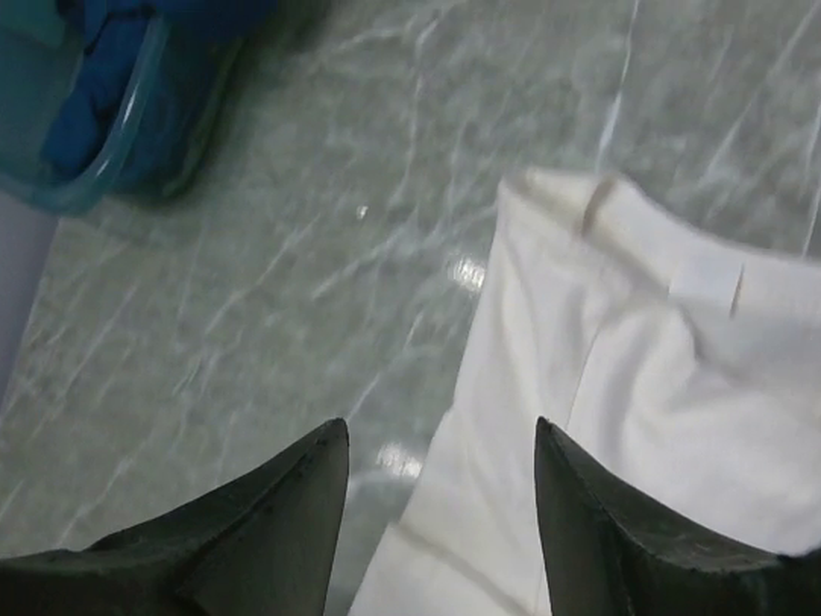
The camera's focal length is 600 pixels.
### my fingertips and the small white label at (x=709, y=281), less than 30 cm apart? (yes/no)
Yes

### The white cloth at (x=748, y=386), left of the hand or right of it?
Right

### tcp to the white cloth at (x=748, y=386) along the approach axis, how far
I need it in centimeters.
~9.2 cm

